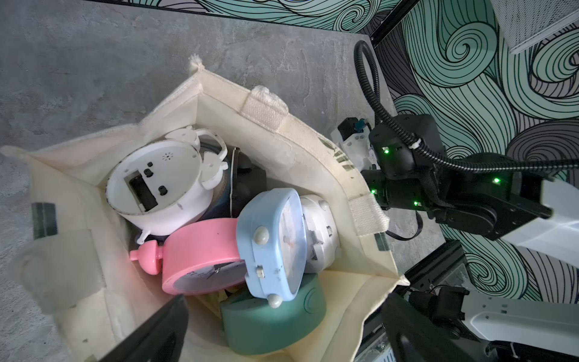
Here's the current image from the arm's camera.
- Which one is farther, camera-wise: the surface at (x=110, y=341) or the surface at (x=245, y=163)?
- the surface at (x=245, y=163)
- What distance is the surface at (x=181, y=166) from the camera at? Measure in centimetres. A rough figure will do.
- 20 cm
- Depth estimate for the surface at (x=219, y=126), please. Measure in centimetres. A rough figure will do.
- 23 cm
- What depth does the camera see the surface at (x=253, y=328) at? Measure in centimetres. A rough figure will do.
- 20 cm
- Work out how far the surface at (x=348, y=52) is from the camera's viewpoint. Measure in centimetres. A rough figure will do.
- 65 cm
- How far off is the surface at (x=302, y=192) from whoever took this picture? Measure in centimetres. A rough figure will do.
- 27 cm
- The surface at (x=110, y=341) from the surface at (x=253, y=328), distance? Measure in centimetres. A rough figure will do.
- 12 cm
